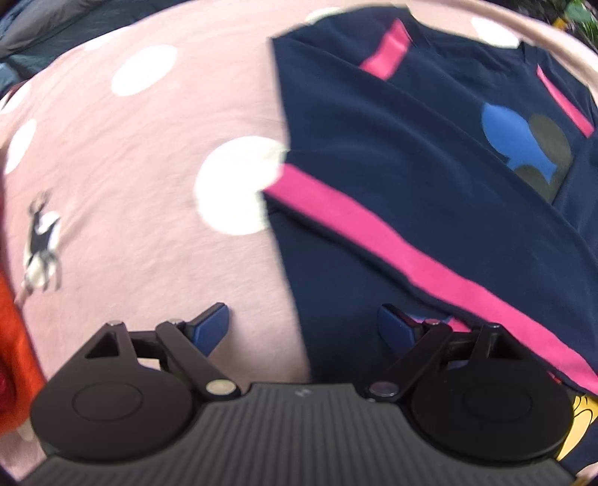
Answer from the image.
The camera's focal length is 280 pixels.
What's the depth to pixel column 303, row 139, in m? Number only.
0.183
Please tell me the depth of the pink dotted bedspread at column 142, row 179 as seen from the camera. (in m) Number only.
0.186
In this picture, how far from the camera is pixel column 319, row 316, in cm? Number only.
16.4
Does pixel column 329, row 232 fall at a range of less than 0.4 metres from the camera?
Yes.
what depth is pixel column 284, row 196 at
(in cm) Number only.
17.5
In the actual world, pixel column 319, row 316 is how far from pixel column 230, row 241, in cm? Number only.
7.4
